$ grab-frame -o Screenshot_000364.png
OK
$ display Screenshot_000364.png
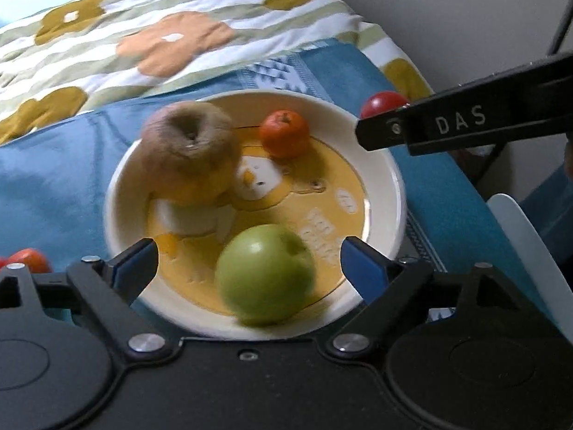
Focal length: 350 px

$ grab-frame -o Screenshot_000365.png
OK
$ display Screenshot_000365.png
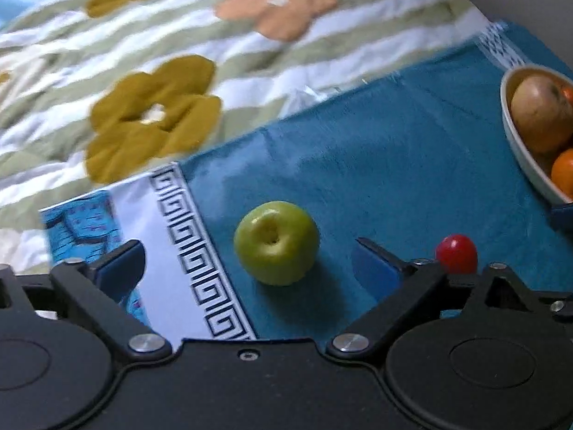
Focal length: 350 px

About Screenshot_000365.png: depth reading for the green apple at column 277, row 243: 19.8 cm
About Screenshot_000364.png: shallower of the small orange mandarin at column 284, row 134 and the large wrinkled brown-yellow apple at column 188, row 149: The large wrinkled brown-yellow apple
